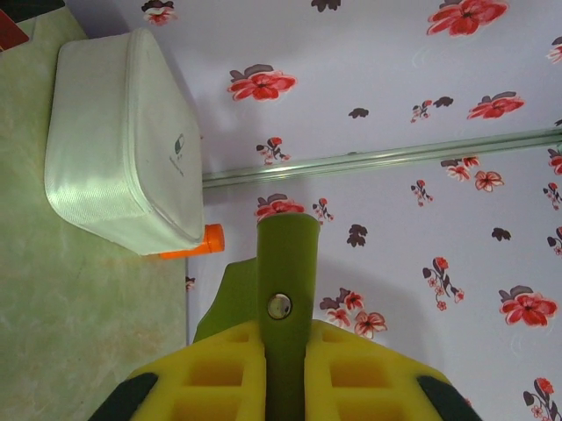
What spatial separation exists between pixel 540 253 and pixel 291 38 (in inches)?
28.21

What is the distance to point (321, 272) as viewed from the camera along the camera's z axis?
778 mm

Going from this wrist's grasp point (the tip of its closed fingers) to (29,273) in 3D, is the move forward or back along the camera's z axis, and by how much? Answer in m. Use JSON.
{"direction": "forward", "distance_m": 0.203}

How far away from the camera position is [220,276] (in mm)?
787

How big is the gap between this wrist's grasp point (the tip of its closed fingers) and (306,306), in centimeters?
2.0

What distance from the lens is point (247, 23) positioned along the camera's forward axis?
49.3 centimetres

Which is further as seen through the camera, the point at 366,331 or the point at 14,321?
the point at 366,331

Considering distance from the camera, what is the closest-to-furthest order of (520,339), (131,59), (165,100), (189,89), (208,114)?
(131,59) < (165,100) < (189,89) < (208,114) < (520,339)

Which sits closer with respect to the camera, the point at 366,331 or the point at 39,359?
the point at 39,359

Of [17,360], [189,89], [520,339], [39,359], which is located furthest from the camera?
[520,339]

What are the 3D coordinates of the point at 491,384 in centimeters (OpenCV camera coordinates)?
(41.5, 34.4, 67.4)

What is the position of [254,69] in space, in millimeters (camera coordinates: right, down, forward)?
(-45, -235, 574)

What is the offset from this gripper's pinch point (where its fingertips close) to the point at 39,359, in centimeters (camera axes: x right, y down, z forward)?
(-21.1, 10.0, 20.2)

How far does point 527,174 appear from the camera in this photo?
0.84m

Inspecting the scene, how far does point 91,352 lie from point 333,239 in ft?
1.81

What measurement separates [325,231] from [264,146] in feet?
0.80

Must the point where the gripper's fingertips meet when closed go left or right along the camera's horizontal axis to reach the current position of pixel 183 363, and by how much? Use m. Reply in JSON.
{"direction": "left", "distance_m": 0.020}

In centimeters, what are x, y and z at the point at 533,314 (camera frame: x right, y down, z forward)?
(53.3, 22.0, 72.1)

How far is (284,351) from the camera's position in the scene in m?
0.07

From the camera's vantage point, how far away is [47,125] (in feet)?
1.14

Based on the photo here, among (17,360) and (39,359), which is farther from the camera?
(39,359)

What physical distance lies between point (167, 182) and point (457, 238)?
667mm

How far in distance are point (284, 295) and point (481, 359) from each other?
0.79m

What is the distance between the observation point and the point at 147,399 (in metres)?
0.06

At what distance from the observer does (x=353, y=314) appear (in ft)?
2.42

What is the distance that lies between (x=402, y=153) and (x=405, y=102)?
18.6 cm

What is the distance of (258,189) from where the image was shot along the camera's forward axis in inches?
34.16
